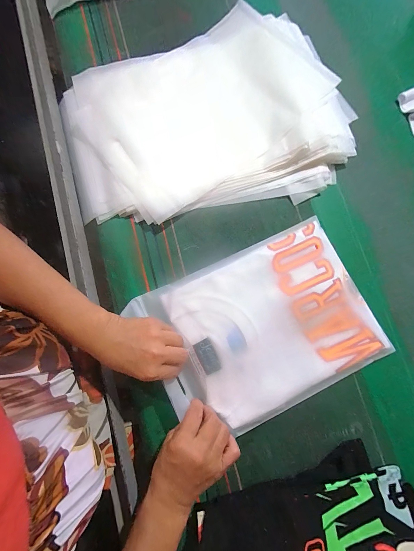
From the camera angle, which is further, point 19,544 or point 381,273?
point 381,273

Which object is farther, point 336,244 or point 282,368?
point 336,244

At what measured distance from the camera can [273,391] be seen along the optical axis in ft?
1.097

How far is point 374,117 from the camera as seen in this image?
1.827 ft

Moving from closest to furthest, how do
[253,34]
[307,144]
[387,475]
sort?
[387,475], [307,144], [253,34]

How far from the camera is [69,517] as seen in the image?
7.45 inches

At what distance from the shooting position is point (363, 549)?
0.268m

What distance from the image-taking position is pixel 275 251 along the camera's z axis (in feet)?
1.318

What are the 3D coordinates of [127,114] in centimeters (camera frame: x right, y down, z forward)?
(-14.1, -27.2, 44.7)

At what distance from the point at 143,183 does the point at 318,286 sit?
0.317m

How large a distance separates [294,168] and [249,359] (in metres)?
0.330

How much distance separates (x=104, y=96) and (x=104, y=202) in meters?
0.200

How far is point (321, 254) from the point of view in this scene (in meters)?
0.408

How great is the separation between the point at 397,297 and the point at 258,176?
0.316 metres

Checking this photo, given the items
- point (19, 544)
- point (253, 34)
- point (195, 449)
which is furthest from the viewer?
point (253, 34)

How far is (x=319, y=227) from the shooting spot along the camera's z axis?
16.71 inches

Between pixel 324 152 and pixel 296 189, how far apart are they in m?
0.065

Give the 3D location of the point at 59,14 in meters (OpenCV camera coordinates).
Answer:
(-0.291, -0.497, 0.514)

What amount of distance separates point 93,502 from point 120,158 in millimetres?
462

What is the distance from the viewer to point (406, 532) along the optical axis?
0.931ft

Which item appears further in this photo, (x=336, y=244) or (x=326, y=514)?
(x=336, y=244)

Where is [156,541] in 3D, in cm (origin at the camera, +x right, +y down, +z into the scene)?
(-5.7, 29.8, 23.1)

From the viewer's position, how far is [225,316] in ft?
1.180
